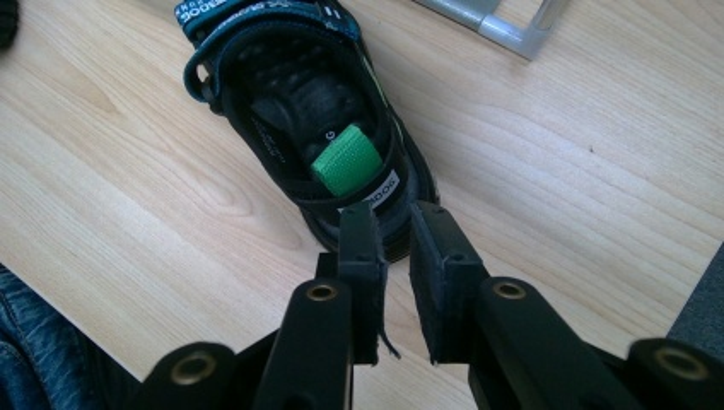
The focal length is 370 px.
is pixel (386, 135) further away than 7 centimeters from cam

yes

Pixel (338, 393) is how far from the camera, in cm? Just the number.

4.7

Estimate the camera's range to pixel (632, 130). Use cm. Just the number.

20.0

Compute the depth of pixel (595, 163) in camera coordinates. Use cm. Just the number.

20.0

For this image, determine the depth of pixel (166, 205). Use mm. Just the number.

228

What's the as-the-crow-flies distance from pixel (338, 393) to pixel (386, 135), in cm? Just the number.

10.1

